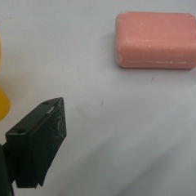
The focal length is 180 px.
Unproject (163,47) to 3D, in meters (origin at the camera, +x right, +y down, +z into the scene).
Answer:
(0.053, -0.041, 0.139)

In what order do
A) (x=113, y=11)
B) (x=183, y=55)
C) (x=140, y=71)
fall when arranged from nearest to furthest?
(x=183, y=55), (x=140, y=71), (x=113, y=11)

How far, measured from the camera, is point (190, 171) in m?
0.113

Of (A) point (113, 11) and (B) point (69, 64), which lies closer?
(B) point (69, 64)

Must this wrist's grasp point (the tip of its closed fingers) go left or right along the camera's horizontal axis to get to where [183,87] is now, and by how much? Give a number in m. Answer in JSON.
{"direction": "right", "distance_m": 0.054}

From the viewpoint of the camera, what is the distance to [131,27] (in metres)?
0.150

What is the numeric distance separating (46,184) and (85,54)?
116mm

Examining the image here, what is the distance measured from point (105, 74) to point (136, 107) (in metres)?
0.043

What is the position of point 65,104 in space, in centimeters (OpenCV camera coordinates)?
(-2.5, 0.5, 14.6)

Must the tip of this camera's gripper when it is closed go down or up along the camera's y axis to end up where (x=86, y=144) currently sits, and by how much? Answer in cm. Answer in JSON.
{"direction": "down", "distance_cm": 2.6}

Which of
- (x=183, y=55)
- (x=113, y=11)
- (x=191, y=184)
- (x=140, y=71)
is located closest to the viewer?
(x=191, y=184)

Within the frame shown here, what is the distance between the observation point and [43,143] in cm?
7.2

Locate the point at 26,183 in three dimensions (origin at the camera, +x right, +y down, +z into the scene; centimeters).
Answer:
(-2.6, 3.1, 6.7)

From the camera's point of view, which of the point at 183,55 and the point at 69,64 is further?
the point at 69,64

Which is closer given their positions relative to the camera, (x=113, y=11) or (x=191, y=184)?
(x=191, y=184)

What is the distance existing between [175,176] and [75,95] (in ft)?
0.312

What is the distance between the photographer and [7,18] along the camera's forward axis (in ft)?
0.692

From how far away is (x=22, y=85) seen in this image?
158mm

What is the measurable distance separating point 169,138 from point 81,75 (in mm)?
91

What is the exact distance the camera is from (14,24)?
0.669ft

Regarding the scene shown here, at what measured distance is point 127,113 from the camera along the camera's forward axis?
138 mm

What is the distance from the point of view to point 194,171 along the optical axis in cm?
11.2

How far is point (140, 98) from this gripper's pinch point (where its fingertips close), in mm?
37

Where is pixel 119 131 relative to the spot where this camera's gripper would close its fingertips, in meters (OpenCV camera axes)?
(-0.005, 0.018, 0.019)

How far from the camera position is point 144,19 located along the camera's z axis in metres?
0.155

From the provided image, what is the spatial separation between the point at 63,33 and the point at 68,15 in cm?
3.3

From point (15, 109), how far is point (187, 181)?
0.136m
